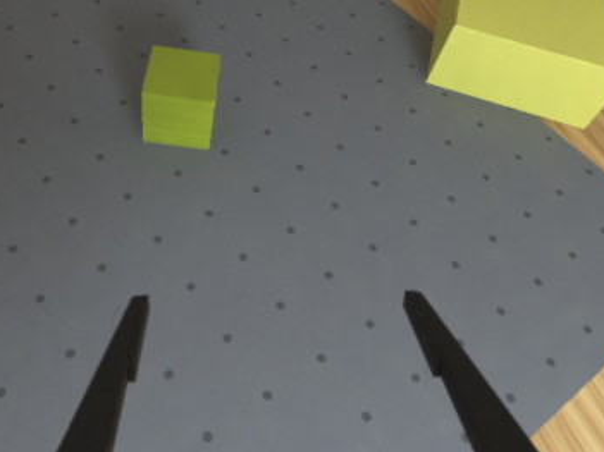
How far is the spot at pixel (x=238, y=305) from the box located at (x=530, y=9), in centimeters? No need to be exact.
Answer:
21 centimetres
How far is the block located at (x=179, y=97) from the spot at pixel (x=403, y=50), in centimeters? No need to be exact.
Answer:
15 centimetres
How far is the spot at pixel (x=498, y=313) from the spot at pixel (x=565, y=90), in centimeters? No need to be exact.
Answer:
13 centimetres
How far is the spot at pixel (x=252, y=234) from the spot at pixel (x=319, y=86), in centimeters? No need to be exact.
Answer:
10 centimetres
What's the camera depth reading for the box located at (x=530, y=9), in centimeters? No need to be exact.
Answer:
30 centimetres
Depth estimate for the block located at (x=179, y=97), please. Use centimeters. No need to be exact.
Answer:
23 centimetres
